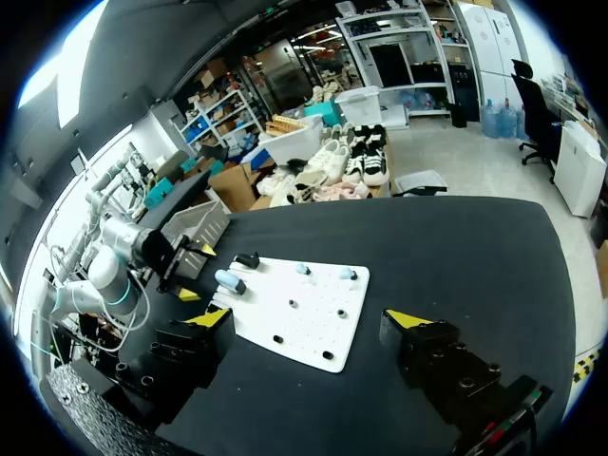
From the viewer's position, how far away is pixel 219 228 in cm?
55.3

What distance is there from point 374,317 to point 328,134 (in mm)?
1177

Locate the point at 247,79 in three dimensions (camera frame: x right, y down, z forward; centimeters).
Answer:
(-99.1, -259.4, 239.0)

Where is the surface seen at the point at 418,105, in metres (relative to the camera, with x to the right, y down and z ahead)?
(1.548, -1.868, 2.049)

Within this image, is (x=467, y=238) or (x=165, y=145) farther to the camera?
(x=165, y=145)

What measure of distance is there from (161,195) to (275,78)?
293.7 centimetres

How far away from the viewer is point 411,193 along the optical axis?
3.670 ft

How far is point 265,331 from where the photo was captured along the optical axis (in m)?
0.286

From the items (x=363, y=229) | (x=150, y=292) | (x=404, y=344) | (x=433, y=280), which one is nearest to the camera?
(x=404, y=344)

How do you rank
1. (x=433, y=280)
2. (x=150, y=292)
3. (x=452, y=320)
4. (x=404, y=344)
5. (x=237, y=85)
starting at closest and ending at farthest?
1. (x=404, y=344)
2. (x=452, y=320)
3. (x=433, y=280)
4. (x=150, y=292)
5. (x=237, y=85)

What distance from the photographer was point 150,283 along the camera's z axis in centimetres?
59.0

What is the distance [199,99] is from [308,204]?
159.78 inches

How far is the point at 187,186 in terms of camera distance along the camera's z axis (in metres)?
1.379

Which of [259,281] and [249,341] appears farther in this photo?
[259,281]

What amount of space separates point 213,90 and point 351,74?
2.977 meters

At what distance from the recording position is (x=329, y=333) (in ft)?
0.806

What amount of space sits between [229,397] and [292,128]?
139.4 cm

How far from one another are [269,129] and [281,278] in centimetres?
127.5

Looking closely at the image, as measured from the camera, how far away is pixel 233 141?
3.316 meters

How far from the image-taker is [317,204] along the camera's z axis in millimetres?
459

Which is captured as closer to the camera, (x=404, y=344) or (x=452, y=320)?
(x=404, y=344)

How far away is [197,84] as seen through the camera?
292.8 cm

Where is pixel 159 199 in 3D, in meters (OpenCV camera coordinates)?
(-1.695, -0.439, 1.789)
